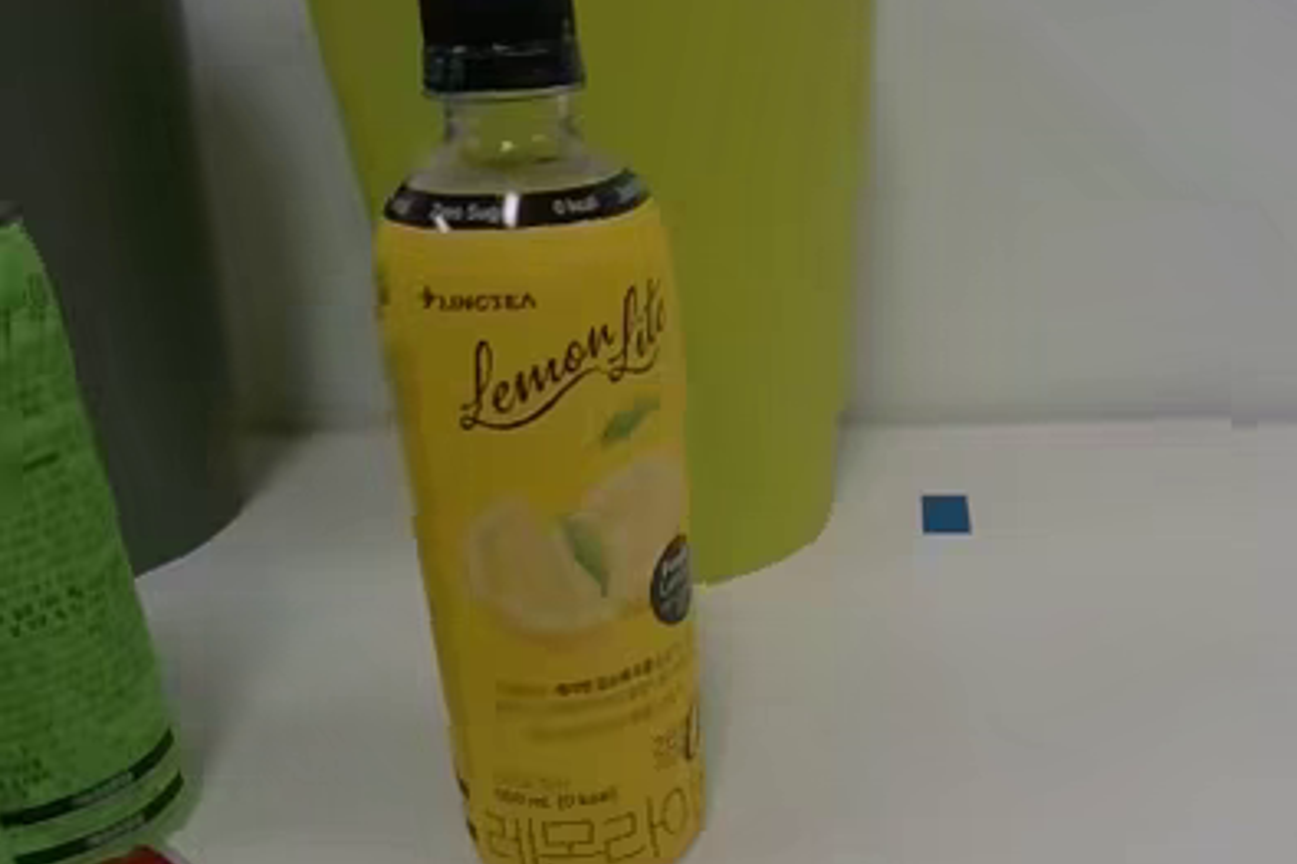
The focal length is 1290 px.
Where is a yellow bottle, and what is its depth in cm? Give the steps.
Pixel: (559, 507)
Edges: (404, 450), (686, 403)
Span in pixels = √((686 - 404)² + (450 - 403)²) = 286 px
True span ≈ 6.1 cm
Distance from the camera = focal length · true span / span in pixels = 1290 · 6.1 / 286 = 27.5 cm
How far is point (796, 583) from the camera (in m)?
0.470
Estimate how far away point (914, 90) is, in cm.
53.7
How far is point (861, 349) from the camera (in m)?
0.596
